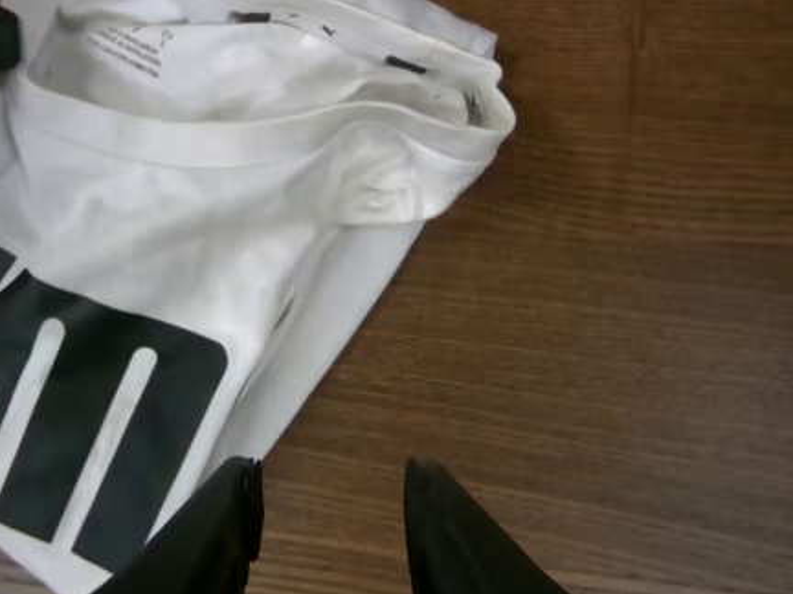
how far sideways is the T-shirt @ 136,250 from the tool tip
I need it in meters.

For the T-shirt @ 136,250: 0.069 m left.

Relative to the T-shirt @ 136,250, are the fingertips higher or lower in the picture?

In the picture, the fingertips appear lower than the T-shirt @ 136,250.

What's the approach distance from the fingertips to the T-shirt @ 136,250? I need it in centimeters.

About 11.8 cm along the axis.

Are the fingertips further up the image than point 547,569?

Yes.

